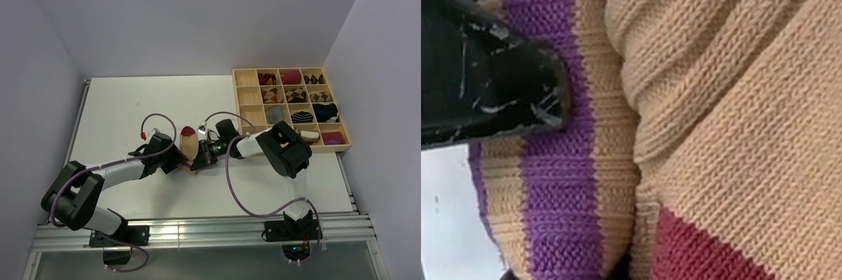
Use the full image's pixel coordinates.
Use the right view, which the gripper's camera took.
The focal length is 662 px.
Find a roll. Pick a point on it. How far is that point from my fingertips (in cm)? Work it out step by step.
Where the fingertips would meet: pixel (570, 274), depth: about 14.9 cm
Roll: pixel (555, 180), depth: about 11.8 cm
Ahead = object depth - fingertip depth = 11.8 - 14.9 = -3.1 cm
Right of the fingertips: about -0.2 cm
Down from the fingertips: about -2.1 cm
Straight-line distance = sqrt(ahead^2 + right^2 + down^2) = sqrt((-3.1)^2 + (-0.2)^2 + (-2.1)^2) = 3.7 cm
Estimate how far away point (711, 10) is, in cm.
10.2
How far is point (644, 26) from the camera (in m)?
0.109
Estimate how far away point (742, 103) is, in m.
0.102
